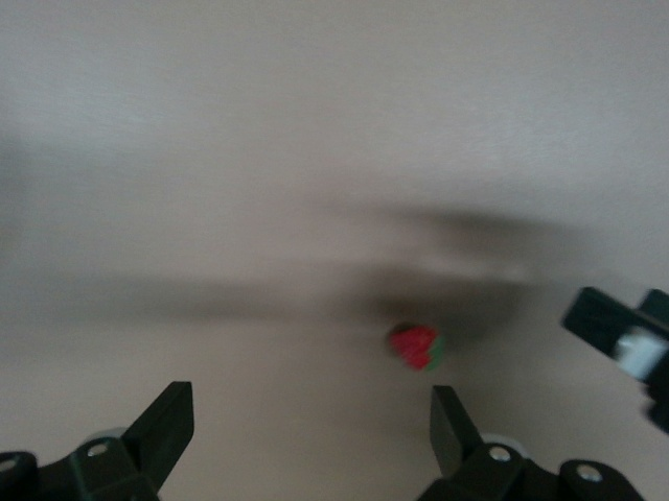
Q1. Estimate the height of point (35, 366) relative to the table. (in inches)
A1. It's 0.0 inches up.

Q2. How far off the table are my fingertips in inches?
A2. The tips are 5.0 inches up.

